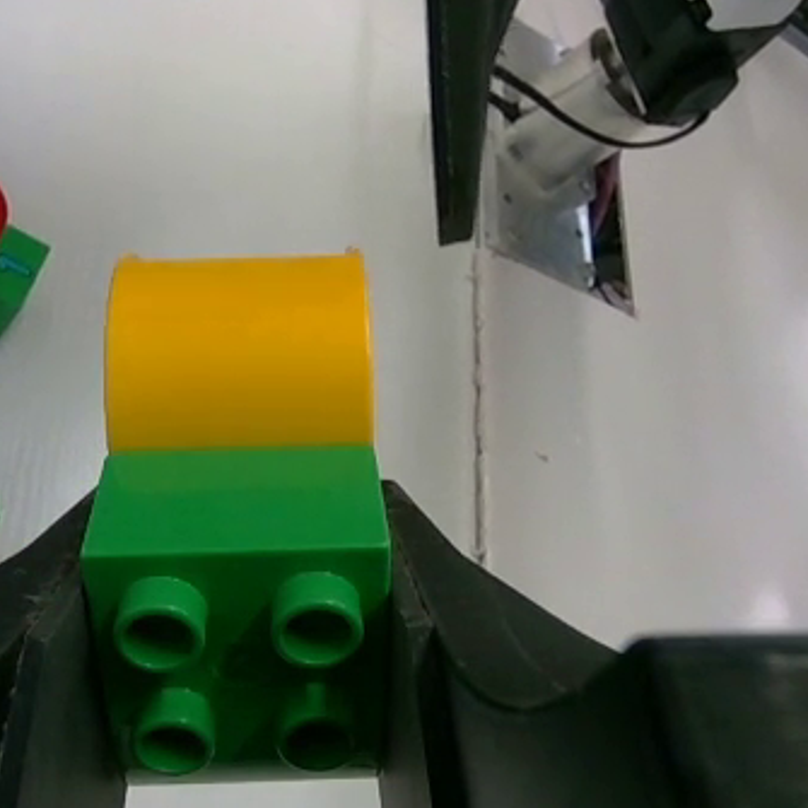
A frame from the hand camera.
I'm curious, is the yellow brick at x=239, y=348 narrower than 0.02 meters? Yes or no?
no

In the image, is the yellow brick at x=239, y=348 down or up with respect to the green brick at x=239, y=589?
up

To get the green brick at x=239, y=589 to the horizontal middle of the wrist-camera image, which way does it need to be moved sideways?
right

